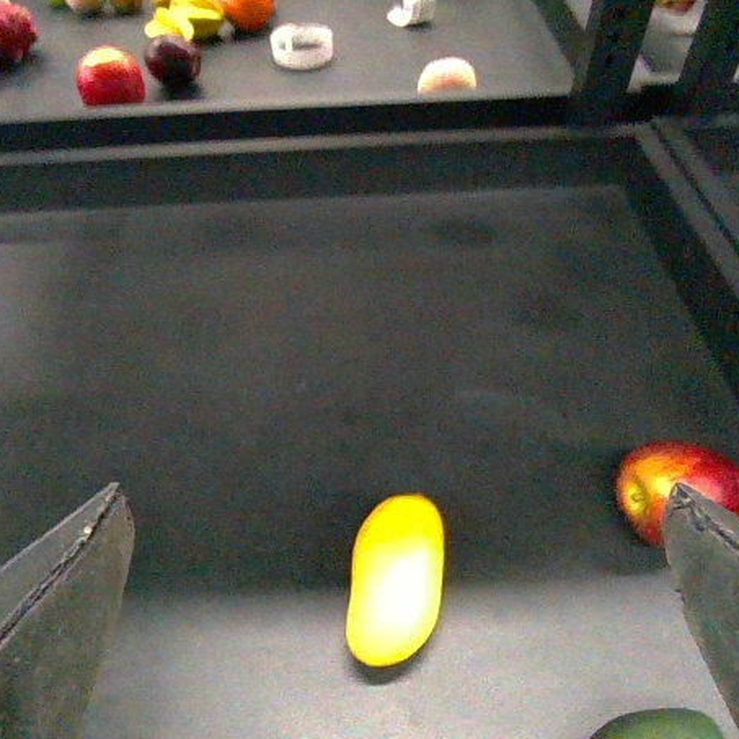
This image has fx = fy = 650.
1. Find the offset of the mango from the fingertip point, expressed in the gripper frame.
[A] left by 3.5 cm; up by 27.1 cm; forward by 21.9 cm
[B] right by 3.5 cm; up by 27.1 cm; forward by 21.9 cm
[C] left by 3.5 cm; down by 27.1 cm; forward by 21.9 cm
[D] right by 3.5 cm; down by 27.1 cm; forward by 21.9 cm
D
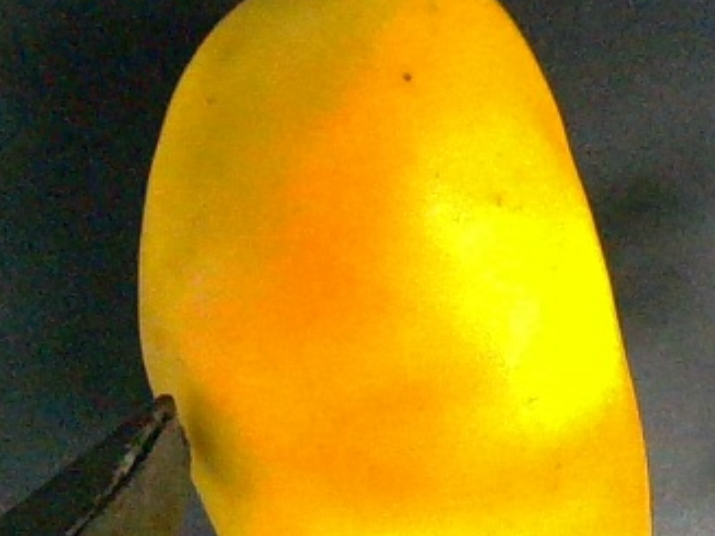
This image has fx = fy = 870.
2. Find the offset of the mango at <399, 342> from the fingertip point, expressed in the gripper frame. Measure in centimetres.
left by 1.4 cm; up by 1.3 cm; back by 0.2 cm
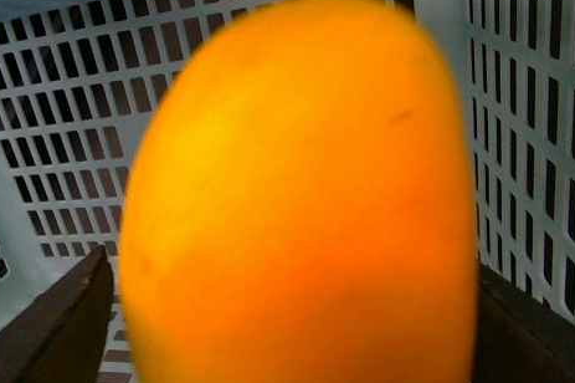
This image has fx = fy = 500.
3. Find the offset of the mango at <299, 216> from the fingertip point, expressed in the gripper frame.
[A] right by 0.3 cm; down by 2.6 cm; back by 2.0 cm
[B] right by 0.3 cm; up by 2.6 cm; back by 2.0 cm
B
